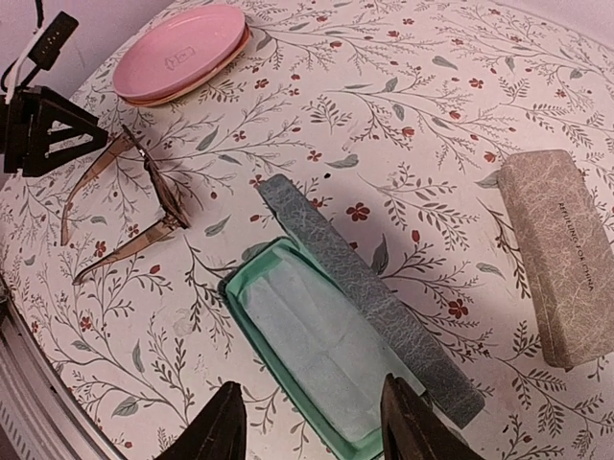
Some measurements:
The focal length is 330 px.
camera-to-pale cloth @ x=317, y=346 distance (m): 0.21
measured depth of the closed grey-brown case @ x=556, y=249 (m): 0.17
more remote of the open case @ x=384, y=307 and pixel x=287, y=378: pixel x=287, y=378
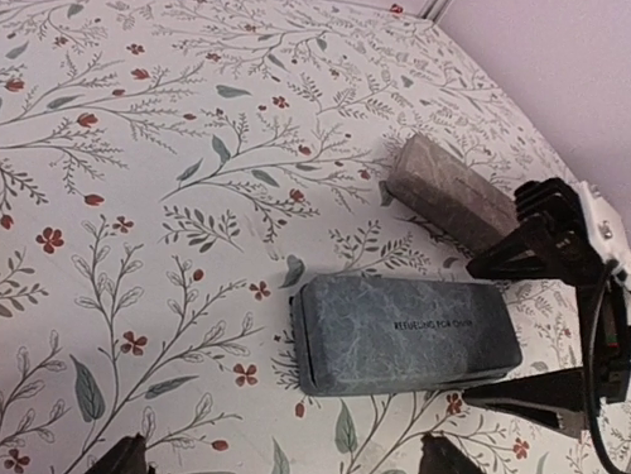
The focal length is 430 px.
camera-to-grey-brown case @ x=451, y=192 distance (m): 0.34
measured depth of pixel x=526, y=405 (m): 0.20
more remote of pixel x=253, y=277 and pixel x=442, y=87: pixel x=442, y=87
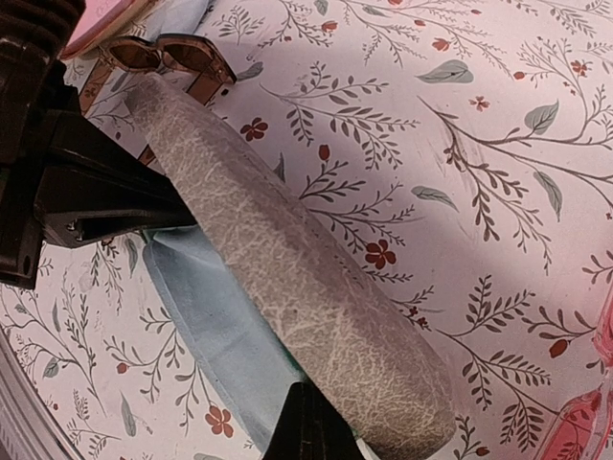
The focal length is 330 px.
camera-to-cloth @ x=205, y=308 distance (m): 0.15
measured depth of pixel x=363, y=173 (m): 0.16
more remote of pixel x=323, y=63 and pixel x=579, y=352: pixel x=323, y=63
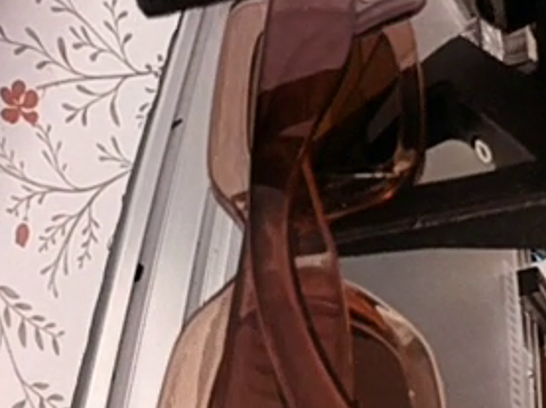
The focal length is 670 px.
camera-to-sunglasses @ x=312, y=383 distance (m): 0.09
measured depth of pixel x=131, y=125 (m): 0.28
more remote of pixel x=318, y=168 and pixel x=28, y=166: pixel x=28, y=166
